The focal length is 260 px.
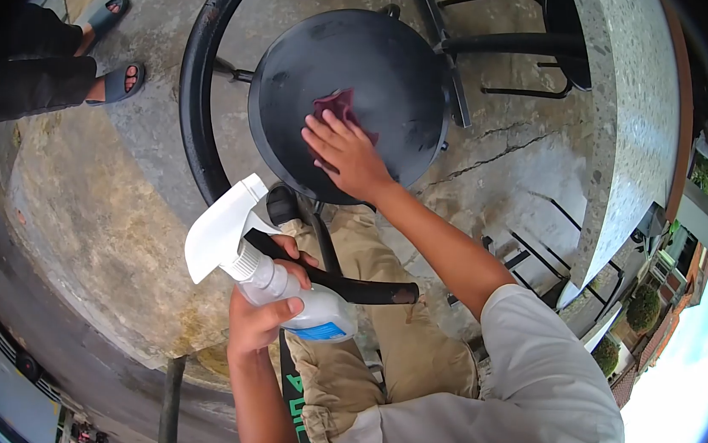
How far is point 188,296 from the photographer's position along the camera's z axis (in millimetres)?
1212

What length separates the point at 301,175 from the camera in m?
0.64

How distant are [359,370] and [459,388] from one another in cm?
23.8

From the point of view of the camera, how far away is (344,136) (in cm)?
42.5

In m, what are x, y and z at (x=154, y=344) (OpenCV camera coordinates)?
(-1.419, 0.834, 1.295)

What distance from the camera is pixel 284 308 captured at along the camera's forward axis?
22.0 cm

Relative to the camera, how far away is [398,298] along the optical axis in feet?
1.15

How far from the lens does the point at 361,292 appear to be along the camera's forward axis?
33.1 cm

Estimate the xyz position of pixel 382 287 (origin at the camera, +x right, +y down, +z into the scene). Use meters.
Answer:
(0.039, 0.089, 0.347)

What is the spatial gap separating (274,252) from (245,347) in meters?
0.11

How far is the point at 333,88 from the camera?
58.9cm

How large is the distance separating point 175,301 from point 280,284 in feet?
4.67

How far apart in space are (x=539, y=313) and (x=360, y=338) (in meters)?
1.32

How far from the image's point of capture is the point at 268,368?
28.9 cm

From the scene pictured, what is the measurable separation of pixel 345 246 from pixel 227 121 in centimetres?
58.4

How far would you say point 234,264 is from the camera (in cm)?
17.9

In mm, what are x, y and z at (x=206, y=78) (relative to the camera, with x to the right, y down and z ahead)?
(-130, -133, 182)
